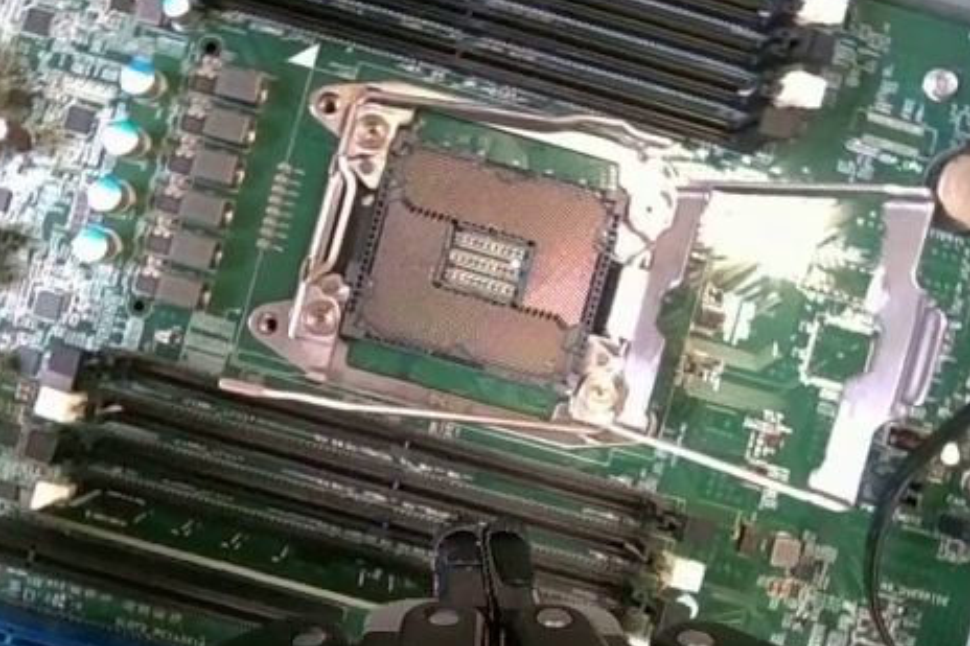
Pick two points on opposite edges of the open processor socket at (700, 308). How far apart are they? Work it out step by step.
Actual size ≈ 13.3 cm
Edges: (316, 227), (937, 359)
Apparent size = √((937 − 316)² + (359 − 227)²) = 635 px
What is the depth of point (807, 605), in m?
0.20
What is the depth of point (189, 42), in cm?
20.3
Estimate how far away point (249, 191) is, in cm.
20.2
